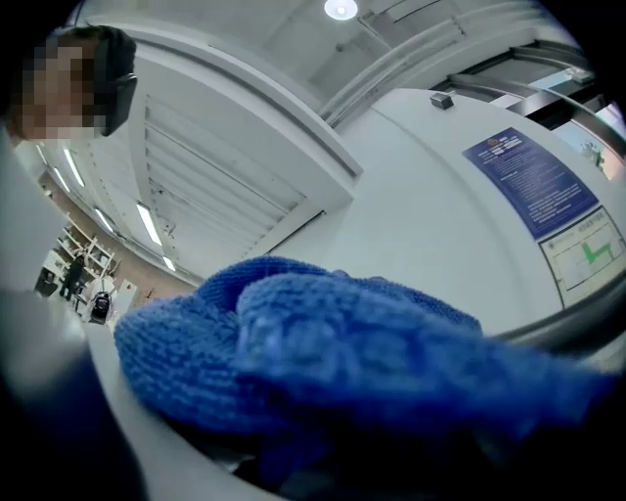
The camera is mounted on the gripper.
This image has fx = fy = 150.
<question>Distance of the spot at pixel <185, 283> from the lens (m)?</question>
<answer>The spot at pixel <185, 283> sits about 4.073 m away.</answer>
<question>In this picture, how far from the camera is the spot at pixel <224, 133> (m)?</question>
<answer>Roughly 0.729 m from the viewpoint.</answer>
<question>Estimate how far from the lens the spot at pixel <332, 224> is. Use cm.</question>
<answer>Close to 97.1 cm.</answer>
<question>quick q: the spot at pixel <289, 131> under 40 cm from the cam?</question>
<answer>No.</answer>
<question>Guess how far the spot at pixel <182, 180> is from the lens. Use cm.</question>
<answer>Its depth is about 123.0 cm.</answer>
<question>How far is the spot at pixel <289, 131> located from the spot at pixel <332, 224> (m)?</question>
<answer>It's about 0.636 m.</answer>
